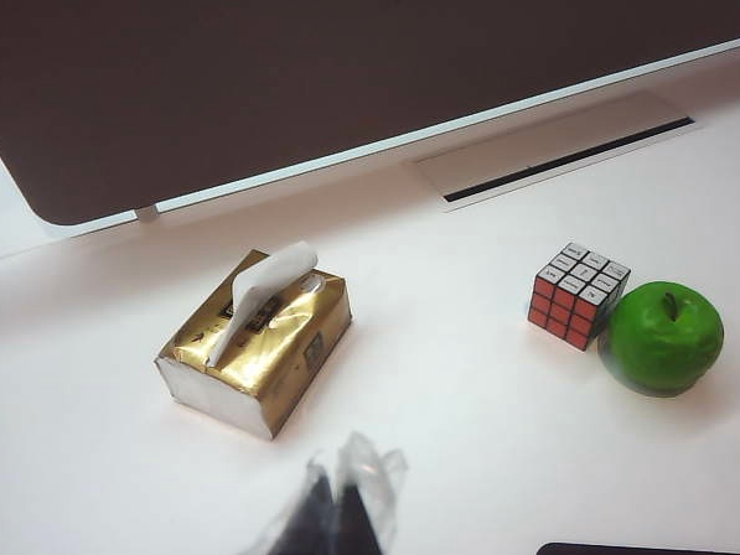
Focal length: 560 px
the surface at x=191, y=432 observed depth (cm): 45
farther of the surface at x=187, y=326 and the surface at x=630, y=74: surface at x=630, y=74
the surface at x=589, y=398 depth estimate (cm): 45
